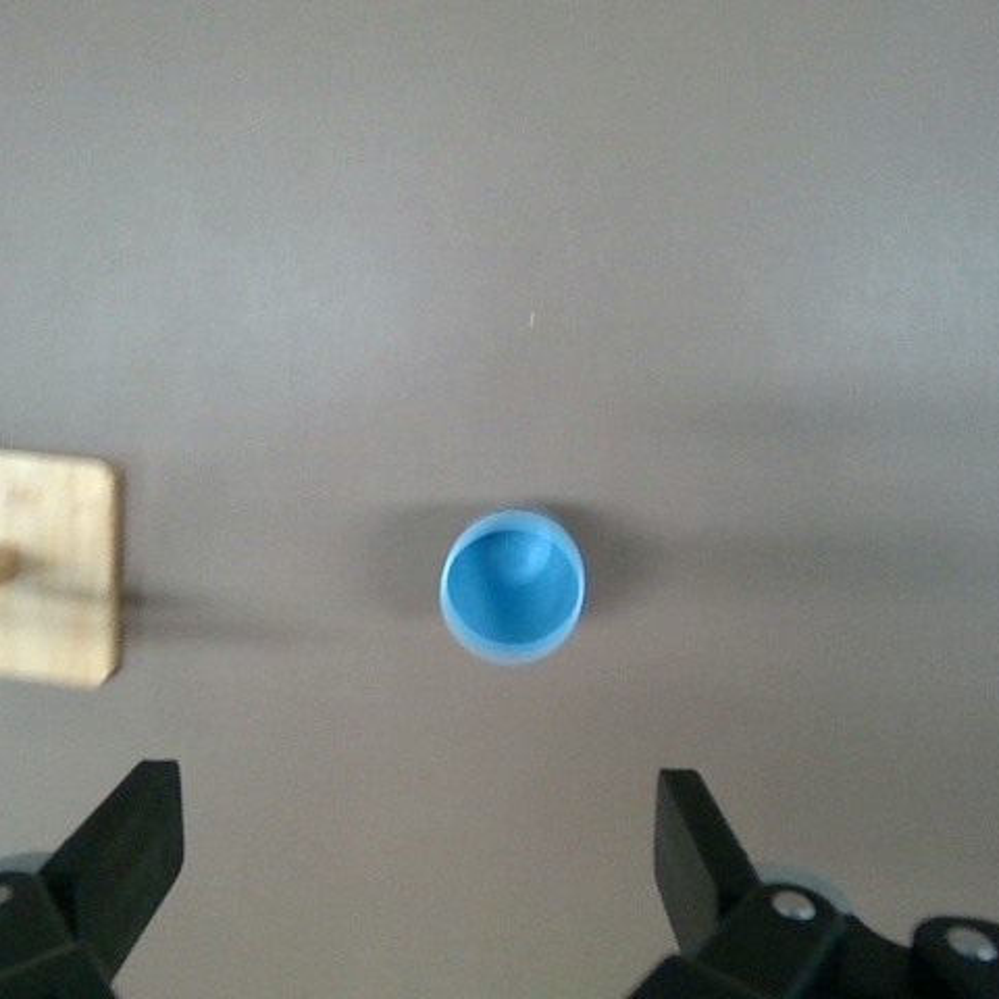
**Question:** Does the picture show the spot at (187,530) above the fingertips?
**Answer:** yes

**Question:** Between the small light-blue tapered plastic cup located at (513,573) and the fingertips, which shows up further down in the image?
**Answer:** the fingertips

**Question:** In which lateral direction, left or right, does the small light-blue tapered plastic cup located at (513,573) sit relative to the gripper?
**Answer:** right

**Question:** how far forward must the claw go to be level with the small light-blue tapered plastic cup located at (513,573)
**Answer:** approximately 37.9 centimetres

